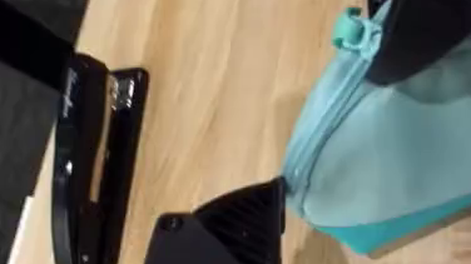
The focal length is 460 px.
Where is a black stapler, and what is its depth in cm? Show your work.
Location: (90, 169)
Edges: (54, 164), (132, 178)
Apparent span = √((132 - 54)² + (178 - 164)²) = 79 px
Physical span ≈ 6.0 cm
Distance = focal length · physical span / apparent span = 460 · 6.0 / 79 = 34.9 cm
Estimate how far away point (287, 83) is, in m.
0.348
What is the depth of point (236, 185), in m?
0.341
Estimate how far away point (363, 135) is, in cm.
19.2
